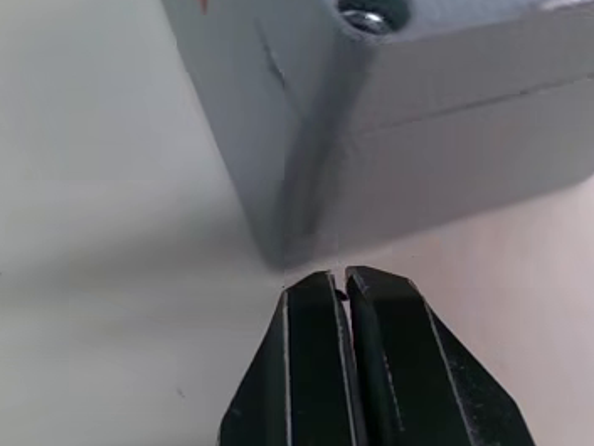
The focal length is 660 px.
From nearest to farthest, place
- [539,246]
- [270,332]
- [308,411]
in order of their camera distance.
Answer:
[308,411], [270,332], [539,246]

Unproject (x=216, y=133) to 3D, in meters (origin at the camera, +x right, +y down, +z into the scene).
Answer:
(-0.014, -0.015, 0.114)

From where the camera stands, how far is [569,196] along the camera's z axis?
12.3 cm

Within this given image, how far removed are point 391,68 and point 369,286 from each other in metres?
0.038

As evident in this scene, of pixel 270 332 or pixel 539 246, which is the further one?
pixel 539 246

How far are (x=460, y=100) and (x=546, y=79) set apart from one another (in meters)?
0.013

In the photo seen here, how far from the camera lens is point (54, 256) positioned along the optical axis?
0.100m

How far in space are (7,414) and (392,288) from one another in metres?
0.057

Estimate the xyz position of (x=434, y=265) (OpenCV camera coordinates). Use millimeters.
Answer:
(23, 7, 112)

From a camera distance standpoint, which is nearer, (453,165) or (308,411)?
(308,411)

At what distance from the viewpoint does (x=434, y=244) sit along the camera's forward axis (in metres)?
0.114

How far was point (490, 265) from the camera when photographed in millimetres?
113

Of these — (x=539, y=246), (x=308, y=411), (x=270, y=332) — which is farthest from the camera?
(x=539, y=246)

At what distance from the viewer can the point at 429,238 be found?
114mm

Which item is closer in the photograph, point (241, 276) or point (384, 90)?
point (384, 90)

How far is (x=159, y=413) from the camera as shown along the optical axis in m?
0.091

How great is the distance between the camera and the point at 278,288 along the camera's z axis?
0.346 ft

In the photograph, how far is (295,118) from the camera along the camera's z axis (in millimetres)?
77

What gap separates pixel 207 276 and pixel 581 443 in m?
0.064

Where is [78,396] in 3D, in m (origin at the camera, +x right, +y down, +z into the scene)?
(-0.031, 0.025, 0.091)

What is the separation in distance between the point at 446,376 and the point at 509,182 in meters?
0.049

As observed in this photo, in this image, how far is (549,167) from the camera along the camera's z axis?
112mm
